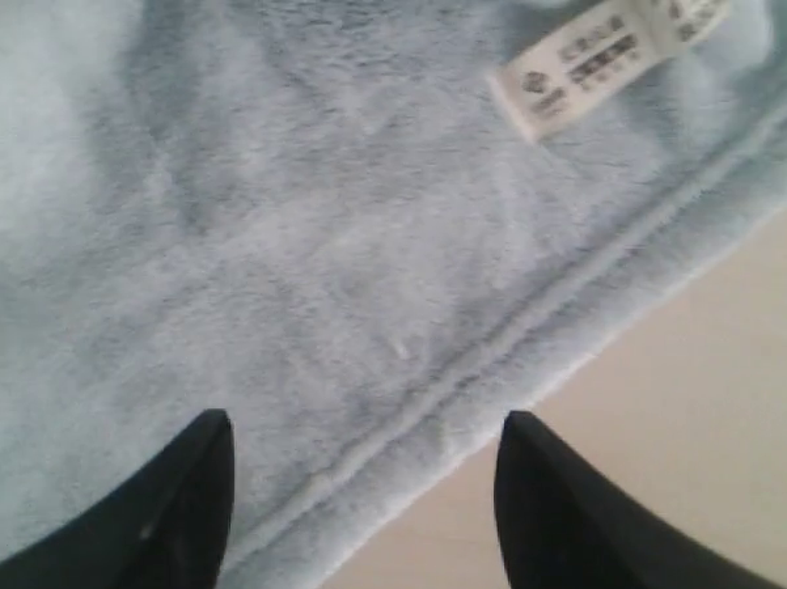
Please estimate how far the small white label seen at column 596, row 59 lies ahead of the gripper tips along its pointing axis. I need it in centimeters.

7.0 centimeters ahead.

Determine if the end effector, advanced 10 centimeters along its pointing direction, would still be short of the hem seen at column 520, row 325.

No

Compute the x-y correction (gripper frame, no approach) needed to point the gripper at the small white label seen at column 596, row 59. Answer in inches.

Move 2.3 inches to the right and 2.7 inches up.

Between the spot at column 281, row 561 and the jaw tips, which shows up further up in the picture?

In the picture, the jaw tips appear further up.

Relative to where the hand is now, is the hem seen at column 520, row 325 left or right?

The hem seen at column 520, row 325? right.

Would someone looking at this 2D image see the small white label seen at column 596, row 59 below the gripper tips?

No.

